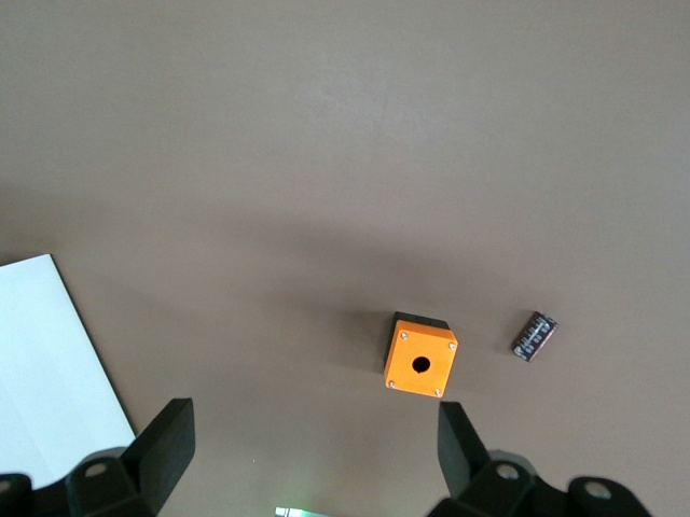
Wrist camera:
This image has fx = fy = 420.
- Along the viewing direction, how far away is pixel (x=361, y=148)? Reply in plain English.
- Close to 49.9cm.
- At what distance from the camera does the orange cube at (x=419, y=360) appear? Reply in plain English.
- I'd say 51.0cm.
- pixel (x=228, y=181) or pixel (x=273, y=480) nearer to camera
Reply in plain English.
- That would be pixel (x=228, y=181).
